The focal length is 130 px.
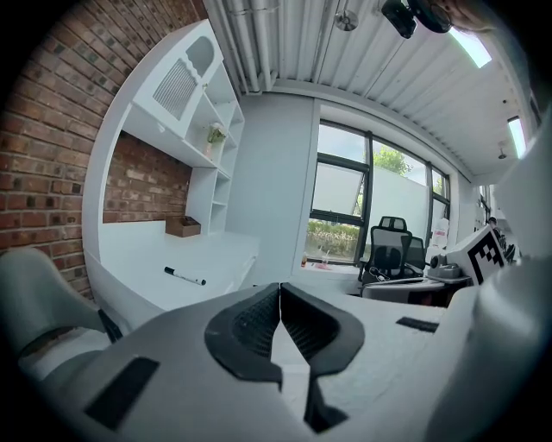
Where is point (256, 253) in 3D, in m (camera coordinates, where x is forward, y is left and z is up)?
(1.072, 0.173, -0.285)

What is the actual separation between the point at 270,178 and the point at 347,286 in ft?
5.61

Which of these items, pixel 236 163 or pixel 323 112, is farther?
pixel 323 112

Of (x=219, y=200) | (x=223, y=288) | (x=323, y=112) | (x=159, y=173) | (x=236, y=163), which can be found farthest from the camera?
(x=323, y=112)

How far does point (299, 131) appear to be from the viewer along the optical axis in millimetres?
1480

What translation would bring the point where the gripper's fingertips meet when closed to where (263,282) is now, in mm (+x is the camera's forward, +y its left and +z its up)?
(1391, 174, -721)

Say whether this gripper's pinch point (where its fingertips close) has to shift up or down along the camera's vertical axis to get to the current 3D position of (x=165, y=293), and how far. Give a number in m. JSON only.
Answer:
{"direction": "down", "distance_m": 0.121}

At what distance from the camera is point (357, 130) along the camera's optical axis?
5.841 ft

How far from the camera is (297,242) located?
1500 millimetres

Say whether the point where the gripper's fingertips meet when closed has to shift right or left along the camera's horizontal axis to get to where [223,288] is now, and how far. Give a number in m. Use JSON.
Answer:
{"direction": "left", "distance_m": 0.189}

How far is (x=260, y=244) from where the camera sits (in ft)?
4.89

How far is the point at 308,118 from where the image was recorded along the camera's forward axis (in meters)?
1.48

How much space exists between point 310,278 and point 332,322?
5.411 feet

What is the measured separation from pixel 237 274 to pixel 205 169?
31.50 inches

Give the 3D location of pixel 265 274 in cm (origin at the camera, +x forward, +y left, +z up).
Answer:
(150.0, 14.3, -65.8)

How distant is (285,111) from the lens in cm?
147.4

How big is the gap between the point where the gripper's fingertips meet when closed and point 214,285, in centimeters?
31.7

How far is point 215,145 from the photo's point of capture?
841 mm

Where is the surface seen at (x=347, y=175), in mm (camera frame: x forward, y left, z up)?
(1824, -1085, 683)

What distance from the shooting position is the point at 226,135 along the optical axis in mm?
845

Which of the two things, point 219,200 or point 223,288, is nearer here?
point 223,288

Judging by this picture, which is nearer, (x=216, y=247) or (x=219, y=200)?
(x=216, y=247)

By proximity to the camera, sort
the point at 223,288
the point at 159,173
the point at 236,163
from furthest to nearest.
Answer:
the point at 236,163
the point at 159,173
the point at 223,288

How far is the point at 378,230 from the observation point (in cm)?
143.3

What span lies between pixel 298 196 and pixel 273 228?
472 mm

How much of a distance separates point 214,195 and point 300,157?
1078mm

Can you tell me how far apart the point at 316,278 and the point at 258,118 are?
86.84 inches
